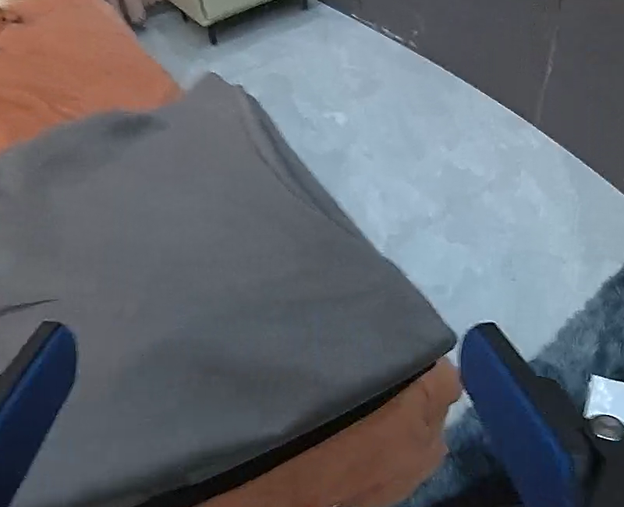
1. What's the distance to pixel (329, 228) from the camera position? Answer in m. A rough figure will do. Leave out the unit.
0.36
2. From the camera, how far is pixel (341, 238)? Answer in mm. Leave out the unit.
357
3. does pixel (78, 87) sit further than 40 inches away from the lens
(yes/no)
No
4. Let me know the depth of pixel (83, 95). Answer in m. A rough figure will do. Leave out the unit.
0.57
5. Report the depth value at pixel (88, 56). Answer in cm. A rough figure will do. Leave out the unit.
64
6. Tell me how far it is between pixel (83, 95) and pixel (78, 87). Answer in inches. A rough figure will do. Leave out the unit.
1
